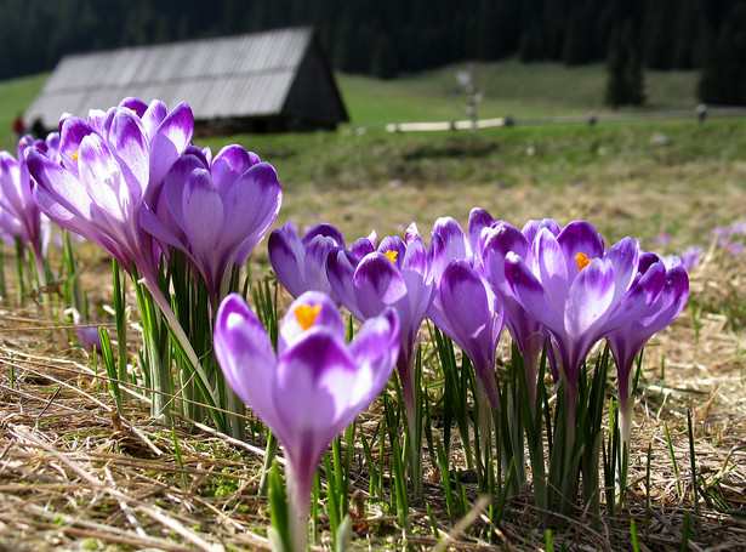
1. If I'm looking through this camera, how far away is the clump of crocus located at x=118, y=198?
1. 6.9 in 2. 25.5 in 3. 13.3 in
3
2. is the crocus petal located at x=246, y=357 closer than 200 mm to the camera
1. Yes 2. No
2
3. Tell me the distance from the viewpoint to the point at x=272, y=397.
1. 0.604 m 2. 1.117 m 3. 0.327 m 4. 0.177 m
3
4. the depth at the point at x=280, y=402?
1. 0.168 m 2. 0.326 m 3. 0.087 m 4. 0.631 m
2
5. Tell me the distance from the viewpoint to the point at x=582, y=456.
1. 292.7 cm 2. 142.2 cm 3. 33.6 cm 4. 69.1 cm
3
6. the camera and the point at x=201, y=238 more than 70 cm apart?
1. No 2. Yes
1
